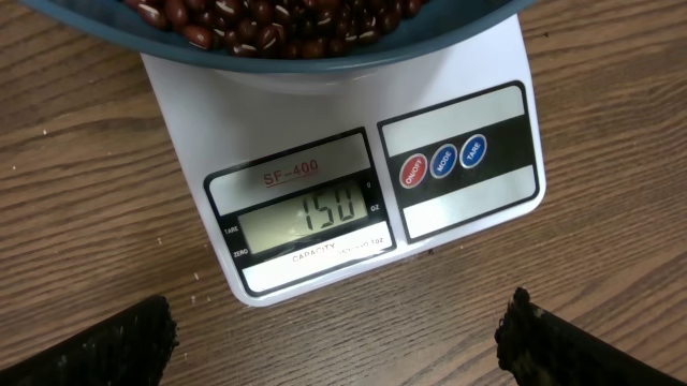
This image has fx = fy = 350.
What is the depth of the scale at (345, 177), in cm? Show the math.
Real span ≈ 15.2 cm
Opposite edges: (188, 182), (538, 134)
Span in the image = sqrt((538 - 188)^2 + (182 - 134)^2) = 353 px
Depth = focal length * real span / span in the image = 350 * 15.2 / 353 = 15.1 cm
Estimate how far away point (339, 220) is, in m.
0.149
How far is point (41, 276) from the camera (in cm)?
15.0
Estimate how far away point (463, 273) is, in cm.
17.9
